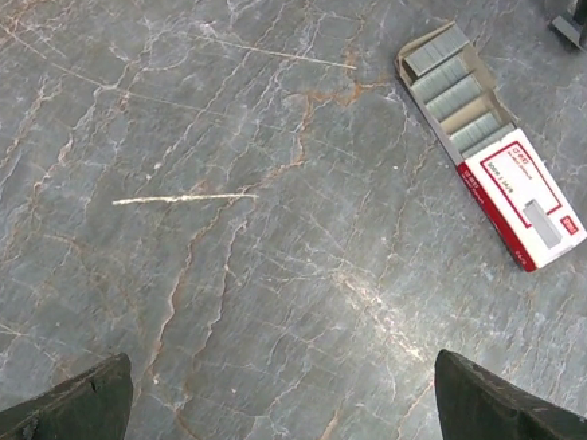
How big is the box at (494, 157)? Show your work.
True size ≈ 13.6 cm
Edge pixels: (422, 38), (556, 258)
Apparent size = √((556 - 422)² + (258 - 38)²) = 258 px
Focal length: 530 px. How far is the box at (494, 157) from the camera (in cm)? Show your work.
Depth = focal length · true size / apparent size = 530 · 13.6 / 258 = 27.9 cm
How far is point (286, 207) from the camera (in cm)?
26.7
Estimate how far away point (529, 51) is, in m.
0.299
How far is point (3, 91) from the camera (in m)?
0.248
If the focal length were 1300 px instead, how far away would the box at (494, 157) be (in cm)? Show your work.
Depth = focal length · true size / apparent size = 1300 · 13.6 / 258 = 68.5 cm
